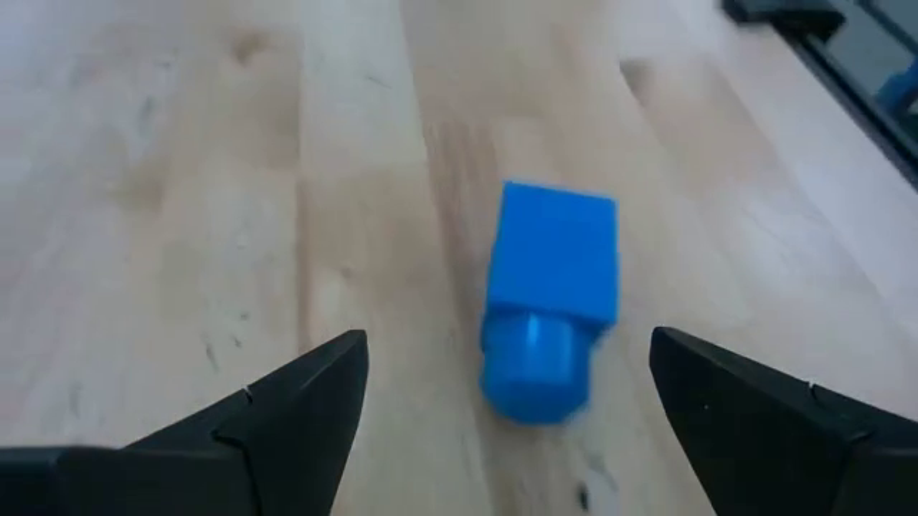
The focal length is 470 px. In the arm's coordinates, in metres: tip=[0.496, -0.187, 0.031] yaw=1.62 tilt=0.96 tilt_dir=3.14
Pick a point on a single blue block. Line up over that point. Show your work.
Single blue block: at (550, 303)
Spot straight below the gripper: (504, 346)
Gap right in the image ~ 0.010 m
Gap up in the image ~ 0.008 m
Image right, in the arm's axes = (cos(yaw), sin(yaw)) = (cos(1.62), sin(1.62)) = (-0.049, 0.999)
Image up, in the arm's axes = (-sin(yaw), cos(yaw)) = (-0.999, -0.049)
Move = gap right * image right + gap up * image up = 0.010 * (-0.049, 0.999) + 0.008 * (-0.999, -0.049) = (-0.008, 0.010) m
New position = tip + move = (0.496, -0.187) + (-0.008, 0.010) = (0.488, -0.177) m
Distance to move = sqrt((-0.008)**2 + 0.010**2) = 0.013 m
Lined up before the move (within 0.02 m)? 0.013 < 0.02, so yes
